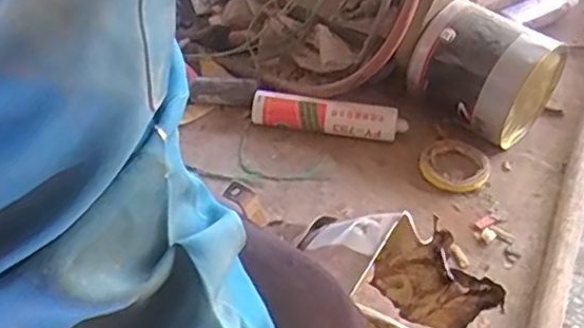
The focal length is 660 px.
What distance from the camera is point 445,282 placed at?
0.671 meters

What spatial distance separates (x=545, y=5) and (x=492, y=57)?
0.339 metres

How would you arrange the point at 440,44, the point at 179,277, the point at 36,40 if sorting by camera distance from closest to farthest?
the point at 36,40
the point at 179,277
the point at 440,44

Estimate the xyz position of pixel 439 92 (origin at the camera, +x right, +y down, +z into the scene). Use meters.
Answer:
(0.216, -0.105, 0.970)

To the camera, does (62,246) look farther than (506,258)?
No

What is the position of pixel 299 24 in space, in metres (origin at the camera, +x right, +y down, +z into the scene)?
(0.013, -0.218, 1.037)

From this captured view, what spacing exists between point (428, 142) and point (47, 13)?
0.775 metres

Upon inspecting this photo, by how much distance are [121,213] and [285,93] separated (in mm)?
737

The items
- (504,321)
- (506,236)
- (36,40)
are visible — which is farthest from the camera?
(506,236)

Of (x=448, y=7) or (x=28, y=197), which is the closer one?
(x=28, y=197)

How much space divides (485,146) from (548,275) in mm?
238

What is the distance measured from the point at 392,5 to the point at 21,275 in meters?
0.796

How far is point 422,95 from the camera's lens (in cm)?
99.2

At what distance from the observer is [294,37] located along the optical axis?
105.1 cm

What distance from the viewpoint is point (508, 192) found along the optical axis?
898mm

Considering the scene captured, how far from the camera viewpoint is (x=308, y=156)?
936mm

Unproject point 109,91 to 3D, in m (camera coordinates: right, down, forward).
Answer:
(-0.063, -0.025, 0.228)

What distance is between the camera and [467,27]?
2.999ft

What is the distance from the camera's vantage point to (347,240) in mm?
643

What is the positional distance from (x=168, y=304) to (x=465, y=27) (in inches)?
29.88

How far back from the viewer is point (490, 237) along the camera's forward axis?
834 millimetres

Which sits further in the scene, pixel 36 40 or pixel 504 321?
pixel 504 321

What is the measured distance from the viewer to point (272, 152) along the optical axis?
94.0 cm
